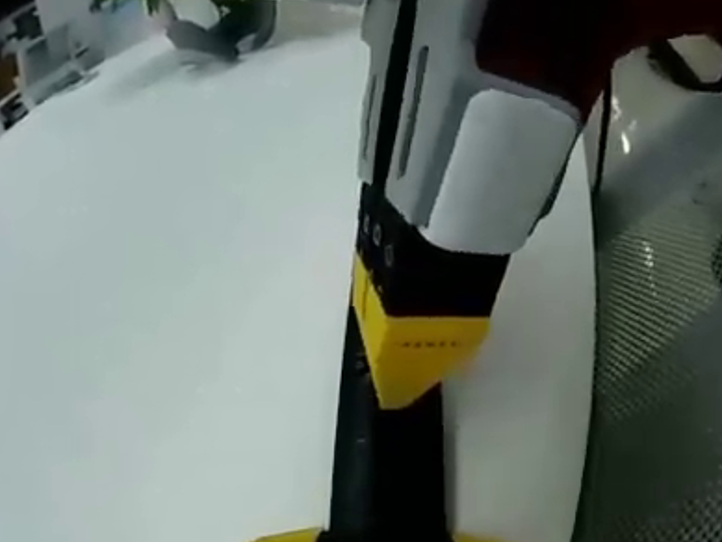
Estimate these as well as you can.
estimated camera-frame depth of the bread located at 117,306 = No bread in view.
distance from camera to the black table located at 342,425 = Not in frame.
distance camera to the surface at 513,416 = 5.3 inches.
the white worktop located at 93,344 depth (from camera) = 6.8 inches.
